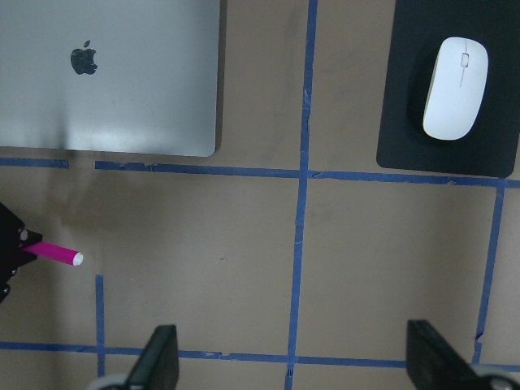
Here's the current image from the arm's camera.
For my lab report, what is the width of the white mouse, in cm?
6.1
